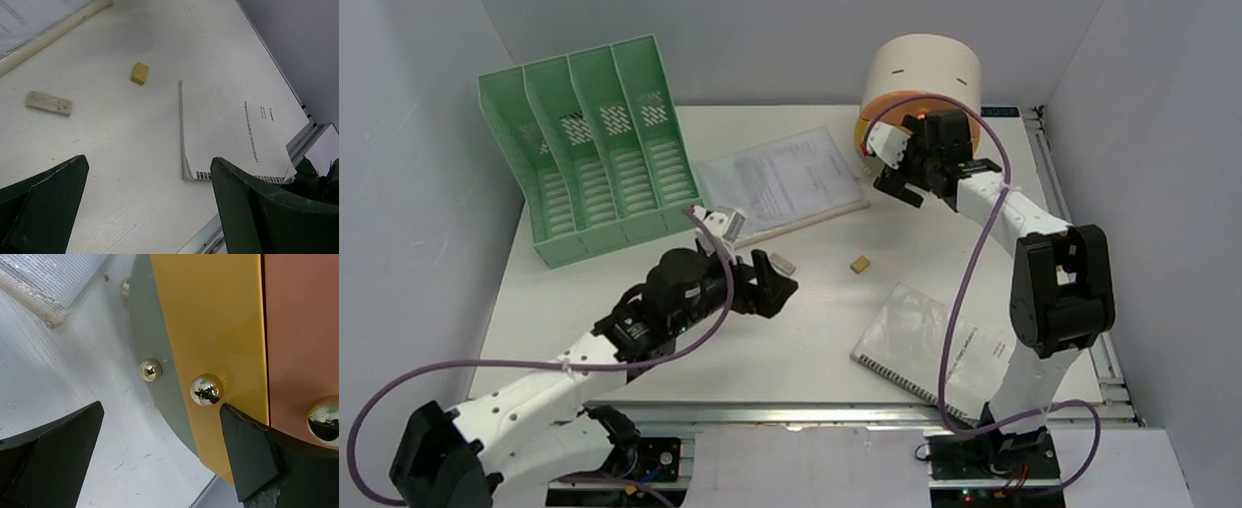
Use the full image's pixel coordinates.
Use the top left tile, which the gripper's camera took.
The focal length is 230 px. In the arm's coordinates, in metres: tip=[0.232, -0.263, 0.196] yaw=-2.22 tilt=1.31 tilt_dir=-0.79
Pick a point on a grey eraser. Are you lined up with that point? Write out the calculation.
Grey eraser: at (48, 103)
Spot straight below the gripper: (89, 194)
Offset right in the image: about -0.069 m
Offset up in the image: about 0.109 m
Image right, in the arm's axes = (cos(yaw), sin(yaw)) = (cos(-2.22), sin(-2.22)) = (-0.605, -0.797)
Image up, in the arm's axes = (-sin(yaw), cos(yaw)) = (0.797, -0.605)
Move = offset right * image right + offset up * image up = -0.069 * (-0.605, -0.797) + 0.109 * (0.797, -0.605) = (0.129, -0.011) m
Goal = tip + move = (0.232, -0.263) + (0.129, -0.011) = (0.361, -0.274) m
Distance to move = sqrt(0.129^2 + (-0.011)^2) = 0.129 m
Lined up (within 0.02 m)? 0.129 >= 0.02, so no
